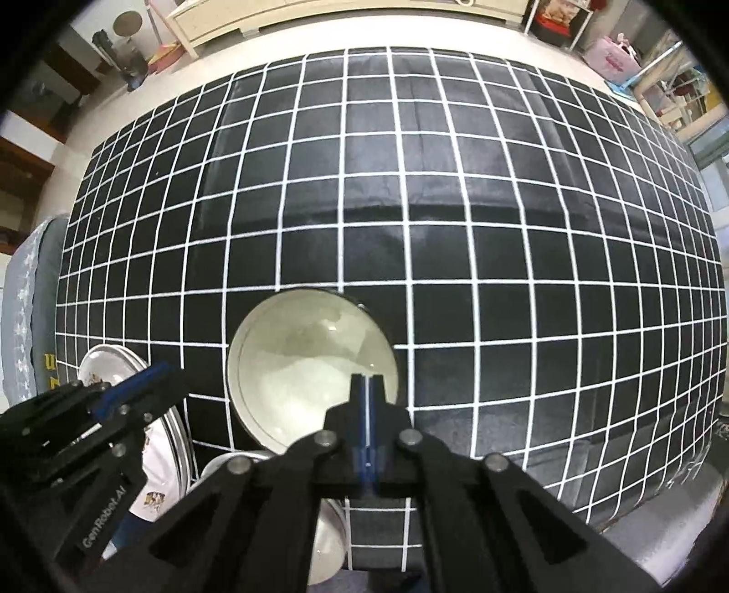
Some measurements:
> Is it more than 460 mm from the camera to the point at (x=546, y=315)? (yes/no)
No
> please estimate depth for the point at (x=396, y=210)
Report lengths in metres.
I'd estimate 0.248 m.
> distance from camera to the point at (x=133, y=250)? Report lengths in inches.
It's 10.4 in away.
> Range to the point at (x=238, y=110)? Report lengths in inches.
The camera is 10.7 in from the point at (x=238, y=110).
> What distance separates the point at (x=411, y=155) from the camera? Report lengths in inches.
Roughly 9.9 in from the viewpoint.
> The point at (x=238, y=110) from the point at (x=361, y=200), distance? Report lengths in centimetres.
23.3 cm or so.
